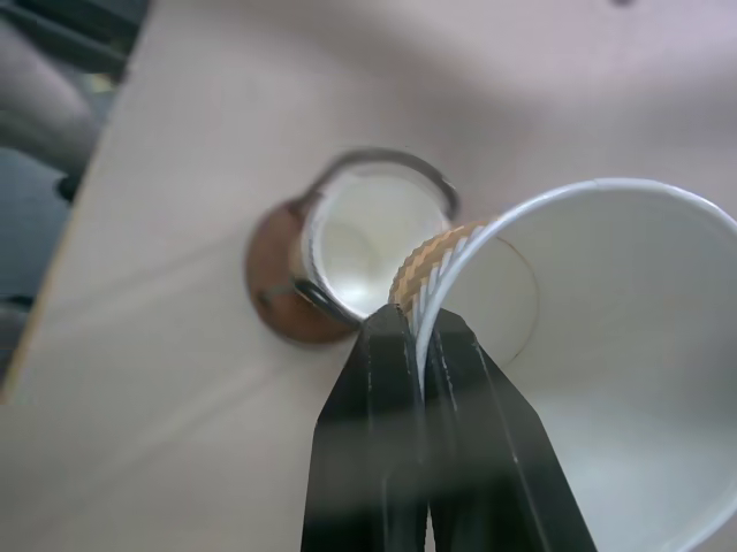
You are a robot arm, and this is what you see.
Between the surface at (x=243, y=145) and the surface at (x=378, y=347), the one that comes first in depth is the surface at (x=378, y=347).
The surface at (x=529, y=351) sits 137mm from the camera.
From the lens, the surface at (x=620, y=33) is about 486mm away.
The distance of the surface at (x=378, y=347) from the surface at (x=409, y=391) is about 10mm.
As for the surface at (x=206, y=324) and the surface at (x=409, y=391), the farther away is the surface at (x=206, y=324).
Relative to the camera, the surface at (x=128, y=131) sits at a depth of 290mm.
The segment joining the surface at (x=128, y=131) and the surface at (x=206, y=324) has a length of 134mm.
